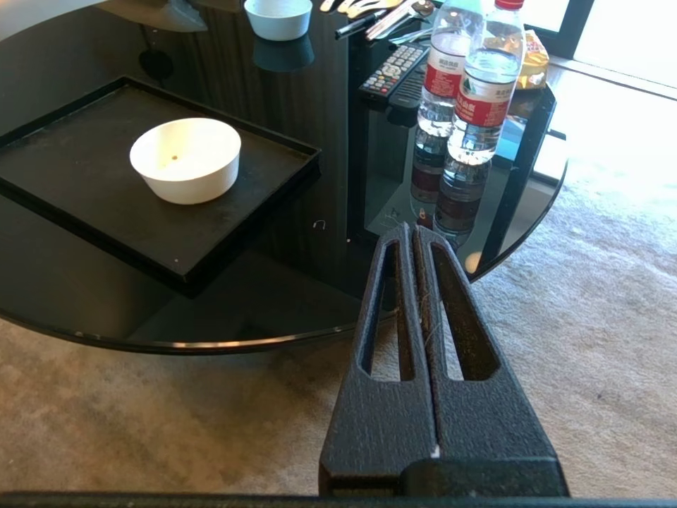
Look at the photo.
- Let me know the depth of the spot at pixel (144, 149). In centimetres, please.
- 54.2 centimeters
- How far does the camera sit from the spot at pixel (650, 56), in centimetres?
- 161.5 centimeters
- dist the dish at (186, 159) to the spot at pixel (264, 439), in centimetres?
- 47.5 centimeters
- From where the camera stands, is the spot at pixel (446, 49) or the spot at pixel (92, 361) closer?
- The spot at pixel (446, 49)
